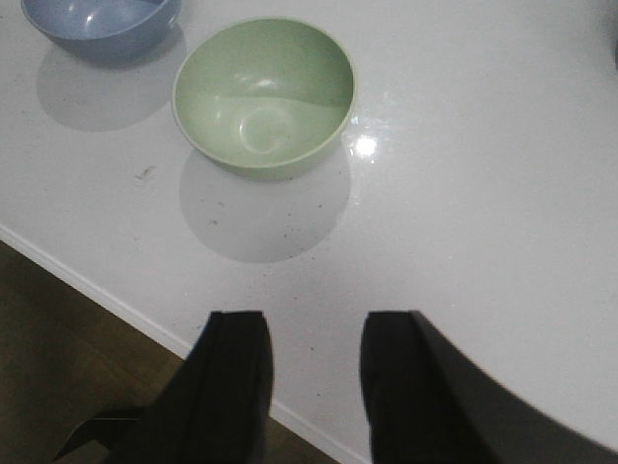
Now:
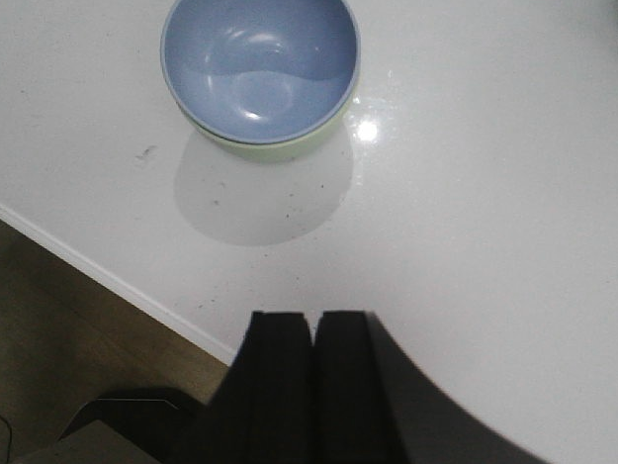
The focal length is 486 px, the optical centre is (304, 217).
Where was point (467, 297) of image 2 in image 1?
[464, 316]
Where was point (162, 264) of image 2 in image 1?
[161, 284]
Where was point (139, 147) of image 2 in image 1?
[139, 168]
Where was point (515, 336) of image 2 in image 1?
[513, 356]
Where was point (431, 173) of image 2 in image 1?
[428, 193]
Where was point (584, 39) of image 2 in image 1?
[577, 61]
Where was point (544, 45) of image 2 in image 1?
[537, 67]
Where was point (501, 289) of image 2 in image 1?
[498, 308]
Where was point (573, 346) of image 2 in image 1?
[571, 366]
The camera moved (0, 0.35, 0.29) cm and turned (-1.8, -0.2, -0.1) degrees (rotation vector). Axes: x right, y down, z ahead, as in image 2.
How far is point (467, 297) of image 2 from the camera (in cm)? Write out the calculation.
Match in image 1: (464, 316)
Lens distortion: small
Corrected for the turn = (464, 316) rotated by (1.8, 0.2, 0.1) degrees = (465, 301)
Disparity in y = 301 − 297 = 4 px, too small to triangulate
Depth ≈ 33.4 cm
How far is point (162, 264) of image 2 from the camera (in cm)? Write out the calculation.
Match in image 1: (161, 284)
Lens distortion: small
Corrected for the turn = (161, 284) rotated by (1.8, 0.2, 0.1) degrees = (163, 268)
Disparity in y = 268 − 264 = 4 px, too small to triangulate
Depth ≈ 35.5 cm
